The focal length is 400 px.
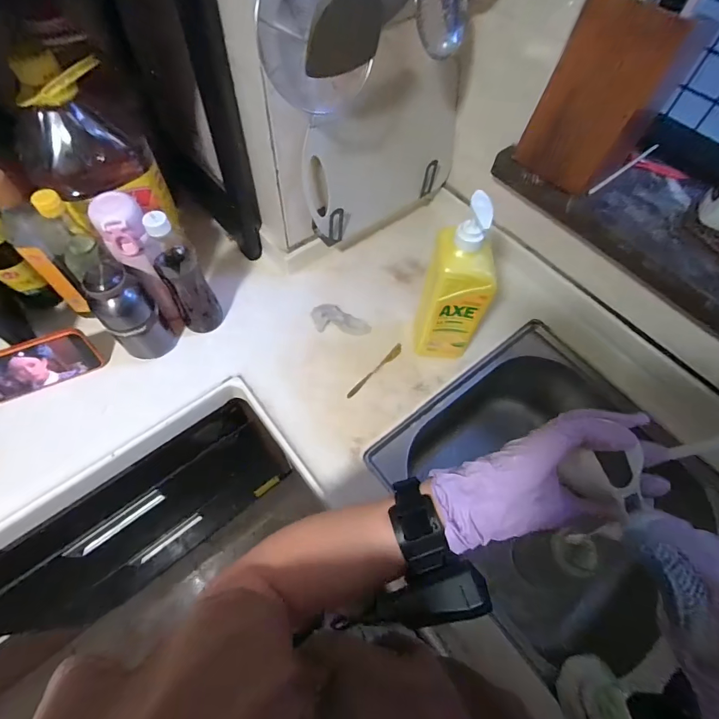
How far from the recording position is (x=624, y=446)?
0.998ft

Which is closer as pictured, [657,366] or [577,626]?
[577,626]

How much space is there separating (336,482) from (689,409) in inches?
22.06

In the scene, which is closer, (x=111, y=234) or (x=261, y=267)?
(x=111, y=234)

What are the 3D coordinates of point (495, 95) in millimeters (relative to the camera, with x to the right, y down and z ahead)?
(219, -423, 643)

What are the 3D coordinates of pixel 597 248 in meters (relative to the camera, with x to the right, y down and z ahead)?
(0.379, -0.177, 0.640)

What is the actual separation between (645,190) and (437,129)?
350 mm

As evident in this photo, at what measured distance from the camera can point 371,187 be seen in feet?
2.375

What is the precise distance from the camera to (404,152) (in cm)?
71.8

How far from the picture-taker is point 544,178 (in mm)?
610

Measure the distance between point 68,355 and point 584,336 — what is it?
872 millimetres

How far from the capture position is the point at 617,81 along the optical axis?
50.2 cm

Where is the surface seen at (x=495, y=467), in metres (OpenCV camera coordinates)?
(0.104, 0.083, 0.306)

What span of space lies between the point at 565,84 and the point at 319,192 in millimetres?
376

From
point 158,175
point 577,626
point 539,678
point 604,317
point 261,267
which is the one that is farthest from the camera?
point 261,267

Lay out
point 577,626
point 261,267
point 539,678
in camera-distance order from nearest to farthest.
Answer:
1. point 539,678
2. point 577,626
3. point 261,267

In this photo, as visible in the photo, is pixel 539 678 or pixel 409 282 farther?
pixel 409 282

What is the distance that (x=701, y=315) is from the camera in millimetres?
521

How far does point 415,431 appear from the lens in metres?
0.638

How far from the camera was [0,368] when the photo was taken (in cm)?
57.9

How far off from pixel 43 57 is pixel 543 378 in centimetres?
86.3

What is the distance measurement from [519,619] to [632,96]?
29.14 inches

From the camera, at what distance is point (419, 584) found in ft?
0.985
